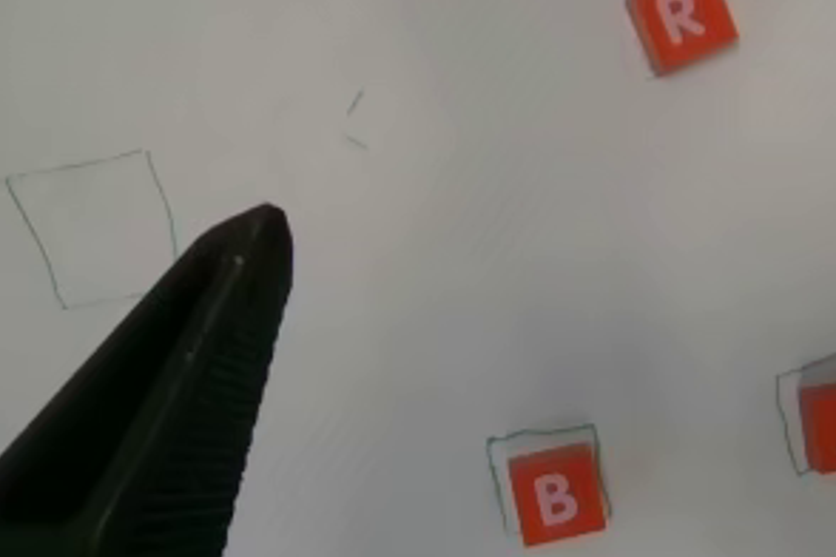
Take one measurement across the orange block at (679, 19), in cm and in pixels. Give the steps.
Actual size ~ 3.1 cm
Edge pixels: (642, 35), (723, 1)
Size in pixels = sqrt((723 - 642)**2 + (35 - 1)**2) = 88 px
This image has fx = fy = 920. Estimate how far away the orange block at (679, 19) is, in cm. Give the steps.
Depth = focal length * actual size / size in pixels = 920 * 3.1 / 88 = 32.4 cm
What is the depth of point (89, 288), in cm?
32.0
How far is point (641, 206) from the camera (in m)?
0.34
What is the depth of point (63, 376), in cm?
32.0
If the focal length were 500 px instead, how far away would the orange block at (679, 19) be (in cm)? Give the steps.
Depth = focal length * actual size / size in pixels = 500 * 3.1 / 88 = 17.6 cm
